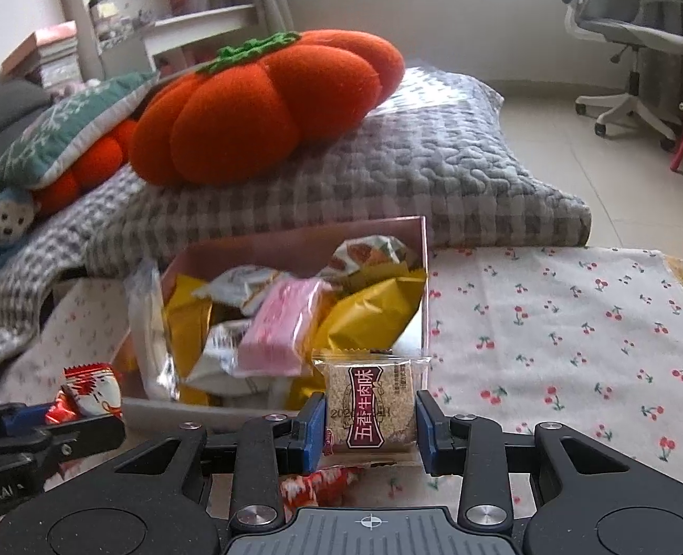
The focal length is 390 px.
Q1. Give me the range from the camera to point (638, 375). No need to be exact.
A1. 21 centimetres or so.

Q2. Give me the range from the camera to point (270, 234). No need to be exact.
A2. 38 centimetres or so.

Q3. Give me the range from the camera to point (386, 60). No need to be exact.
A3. 42 centimetres or so.

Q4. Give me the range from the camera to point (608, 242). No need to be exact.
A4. 81 centimetres or so.

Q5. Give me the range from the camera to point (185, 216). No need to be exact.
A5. 44 centimetres or so.

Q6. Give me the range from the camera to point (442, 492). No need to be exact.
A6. 20 centimetres or so.

